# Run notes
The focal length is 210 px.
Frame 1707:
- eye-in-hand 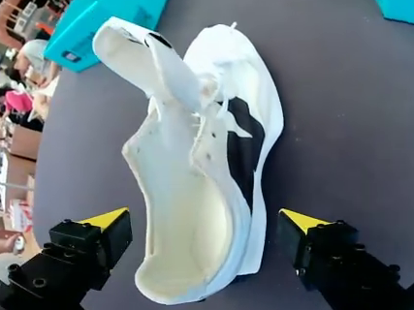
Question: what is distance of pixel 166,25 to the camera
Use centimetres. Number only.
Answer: 34

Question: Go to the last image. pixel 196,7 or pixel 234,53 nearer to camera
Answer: pixel 234,53

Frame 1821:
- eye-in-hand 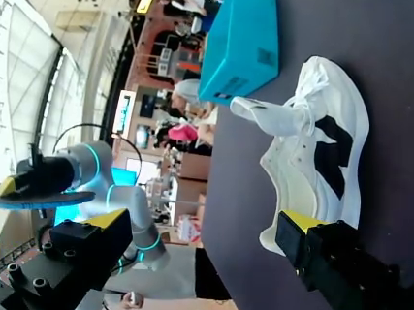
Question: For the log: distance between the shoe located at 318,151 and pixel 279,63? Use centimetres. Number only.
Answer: 34

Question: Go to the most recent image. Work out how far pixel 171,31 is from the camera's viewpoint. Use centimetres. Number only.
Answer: 595

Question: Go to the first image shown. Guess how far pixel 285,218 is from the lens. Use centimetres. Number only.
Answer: 10

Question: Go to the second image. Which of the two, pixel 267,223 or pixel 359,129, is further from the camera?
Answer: pixel 267,223

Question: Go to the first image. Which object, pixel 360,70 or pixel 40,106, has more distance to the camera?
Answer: pixel 40,106

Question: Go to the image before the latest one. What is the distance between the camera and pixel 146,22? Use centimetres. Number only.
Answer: 32

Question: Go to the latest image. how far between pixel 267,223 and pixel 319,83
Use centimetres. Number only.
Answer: 32

